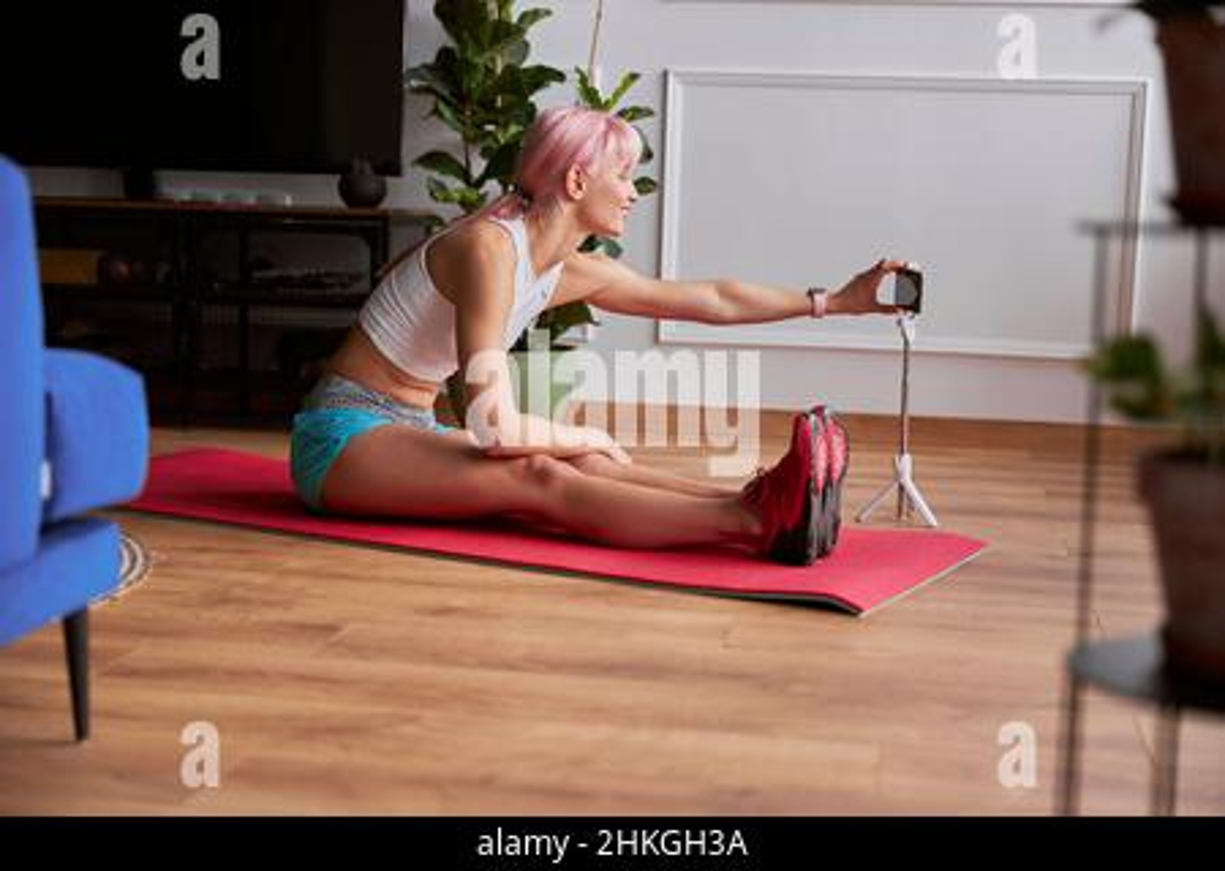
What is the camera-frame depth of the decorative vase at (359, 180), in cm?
453.9
